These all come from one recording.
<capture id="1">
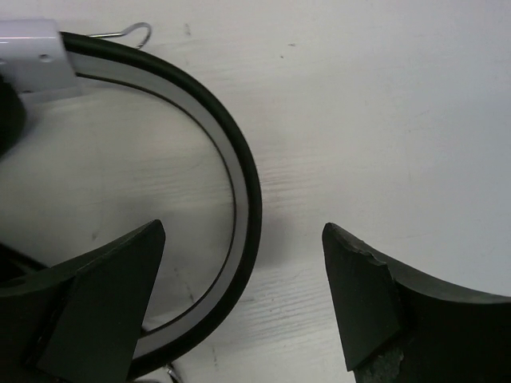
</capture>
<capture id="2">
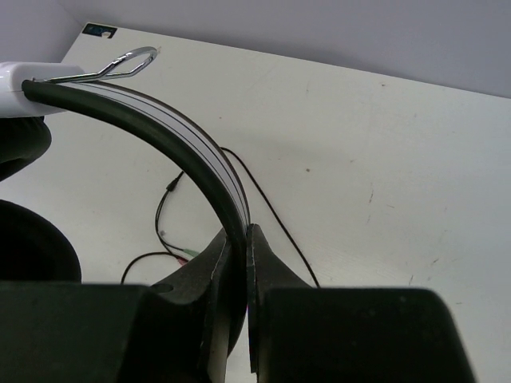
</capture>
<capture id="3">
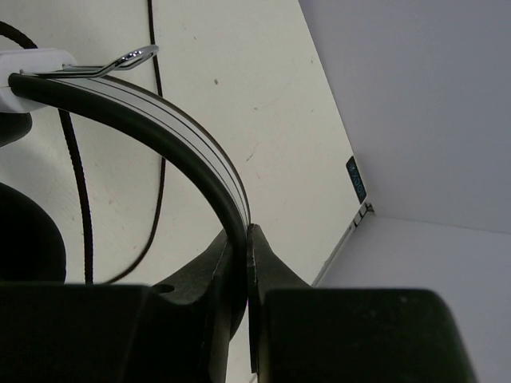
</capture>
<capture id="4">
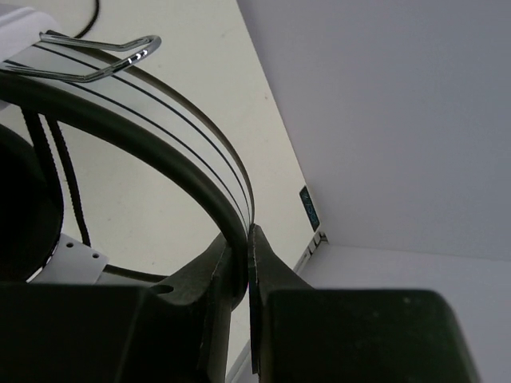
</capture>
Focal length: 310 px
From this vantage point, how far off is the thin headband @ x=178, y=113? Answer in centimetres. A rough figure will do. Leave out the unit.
11
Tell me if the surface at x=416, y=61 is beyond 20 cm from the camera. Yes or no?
yes
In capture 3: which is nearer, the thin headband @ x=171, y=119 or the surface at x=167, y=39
thin headband @ x=171, y=119
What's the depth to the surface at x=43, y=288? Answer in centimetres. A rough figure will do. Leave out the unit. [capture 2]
3
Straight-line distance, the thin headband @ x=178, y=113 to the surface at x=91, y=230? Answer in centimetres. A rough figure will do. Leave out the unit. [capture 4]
29
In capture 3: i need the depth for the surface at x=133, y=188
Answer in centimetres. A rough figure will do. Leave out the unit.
34
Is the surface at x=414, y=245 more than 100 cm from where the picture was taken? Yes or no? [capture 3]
no
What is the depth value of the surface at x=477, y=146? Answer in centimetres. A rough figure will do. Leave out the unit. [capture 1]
21
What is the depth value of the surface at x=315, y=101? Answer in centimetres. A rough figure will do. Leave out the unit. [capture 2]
58
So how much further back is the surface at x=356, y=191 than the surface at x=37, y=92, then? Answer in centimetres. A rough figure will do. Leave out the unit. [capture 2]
40
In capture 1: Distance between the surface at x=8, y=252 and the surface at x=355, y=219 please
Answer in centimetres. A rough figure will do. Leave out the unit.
20
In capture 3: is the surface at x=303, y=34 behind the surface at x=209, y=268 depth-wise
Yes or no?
yes
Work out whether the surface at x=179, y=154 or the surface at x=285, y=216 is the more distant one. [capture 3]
surface at x=285, y=216
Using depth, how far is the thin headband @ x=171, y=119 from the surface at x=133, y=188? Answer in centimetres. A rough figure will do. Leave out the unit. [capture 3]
26
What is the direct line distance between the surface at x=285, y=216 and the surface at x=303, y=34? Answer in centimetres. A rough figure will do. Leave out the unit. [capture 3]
30
